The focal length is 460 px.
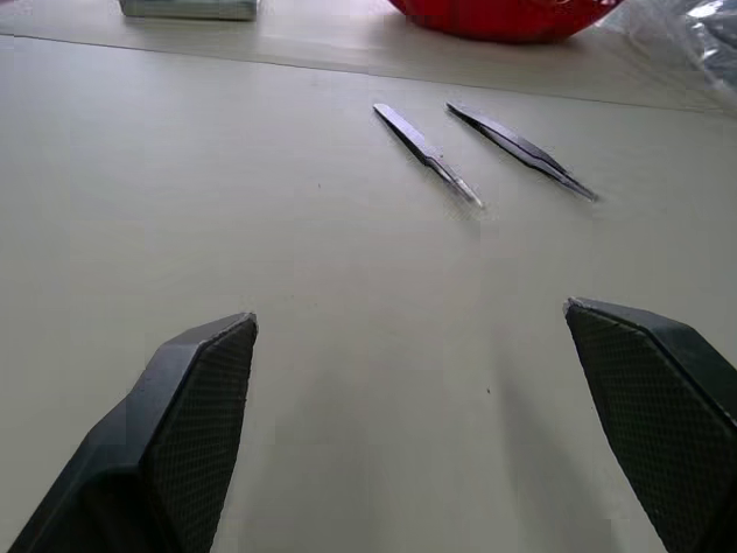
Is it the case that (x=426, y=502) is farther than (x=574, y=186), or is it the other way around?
(x=574, y=186)

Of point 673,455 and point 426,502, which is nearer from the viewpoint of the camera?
point 673,455

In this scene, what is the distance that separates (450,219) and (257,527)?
137 millimetres

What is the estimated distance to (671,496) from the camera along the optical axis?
0.224 feet

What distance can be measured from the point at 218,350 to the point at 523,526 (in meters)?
0.079

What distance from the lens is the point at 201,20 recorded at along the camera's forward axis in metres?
0.397

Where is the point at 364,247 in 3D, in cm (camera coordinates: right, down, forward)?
(-0.2, -1.1, 17.3)

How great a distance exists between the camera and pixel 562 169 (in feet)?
0.744

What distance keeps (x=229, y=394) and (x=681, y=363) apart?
0.241ft

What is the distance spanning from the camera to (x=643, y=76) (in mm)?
375

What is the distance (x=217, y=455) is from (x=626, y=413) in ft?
0.232

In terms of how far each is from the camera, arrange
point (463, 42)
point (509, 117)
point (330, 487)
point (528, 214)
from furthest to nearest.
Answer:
point (463, 42), point (509, 117), point (528, 214), point (330, 487)

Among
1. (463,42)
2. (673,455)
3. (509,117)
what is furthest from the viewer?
(463,42)

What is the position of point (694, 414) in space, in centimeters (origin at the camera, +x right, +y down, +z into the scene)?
(4.5, 1.9, 6.2)

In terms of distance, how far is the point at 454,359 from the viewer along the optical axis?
13.7cm

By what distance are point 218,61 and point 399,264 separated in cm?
24.4

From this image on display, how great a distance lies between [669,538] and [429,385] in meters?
0.068

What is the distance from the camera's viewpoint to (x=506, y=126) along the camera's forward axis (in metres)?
0.269

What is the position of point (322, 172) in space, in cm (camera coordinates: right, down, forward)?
(-2.1, -4.9, 21.4)

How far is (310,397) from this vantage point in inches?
4.80

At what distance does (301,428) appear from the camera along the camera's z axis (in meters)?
0.114

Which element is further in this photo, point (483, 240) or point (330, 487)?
point (483, 240)

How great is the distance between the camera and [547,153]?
0.813ft
